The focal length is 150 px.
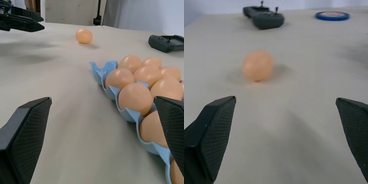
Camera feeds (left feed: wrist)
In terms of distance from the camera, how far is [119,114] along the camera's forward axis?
8.51 inches

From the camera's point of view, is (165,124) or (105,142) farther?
(105,142)

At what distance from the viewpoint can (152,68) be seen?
239 mm

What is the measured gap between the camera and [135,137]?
185mm

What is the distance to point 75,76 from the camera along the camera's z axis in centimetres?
28.5

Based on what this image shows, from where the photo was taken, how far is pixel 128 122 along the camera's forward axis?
0.20 m

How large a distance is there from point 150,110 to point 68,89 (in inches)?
5.13

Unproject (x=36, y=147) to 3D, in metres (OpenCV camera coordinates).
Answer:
(-0.028, 0.028, 0.077)

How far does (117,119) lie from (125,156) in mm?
57

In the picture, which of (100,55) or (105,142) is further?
(100,55)

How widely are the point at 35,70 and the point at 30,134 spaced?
238 millimetres

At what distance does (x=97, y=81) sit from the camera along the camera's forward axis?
0.27 meters

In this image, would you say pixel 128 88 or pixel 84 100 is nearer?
pixel 128 88

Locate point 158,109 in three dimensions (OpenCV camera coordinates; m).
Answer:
(0.044, 0.011, 0.099)

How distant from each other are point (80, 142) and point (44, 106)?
89 millimetres

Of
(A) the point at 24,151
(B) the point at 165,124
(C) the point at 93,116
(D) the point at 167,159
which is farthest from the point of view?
(C) the point at 93,116

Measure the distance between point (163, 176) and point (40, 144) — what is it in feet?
0.42

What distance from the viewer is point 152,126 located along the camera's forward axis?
150 mm

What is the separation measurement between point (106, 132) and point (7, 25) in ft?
0.95

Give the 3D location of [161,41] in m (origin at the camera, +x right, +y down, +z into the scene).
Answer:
(0.244, -0.178, 0.521)

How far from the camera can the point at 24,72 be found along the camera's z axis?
275 millimetres

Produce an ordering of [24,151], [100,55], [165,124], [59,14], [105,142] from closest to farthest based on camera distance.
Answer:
[24,151]
[165,124]
[105,142]
[100,55]
[59,14]

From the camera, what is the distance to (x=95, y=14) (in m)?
1.04
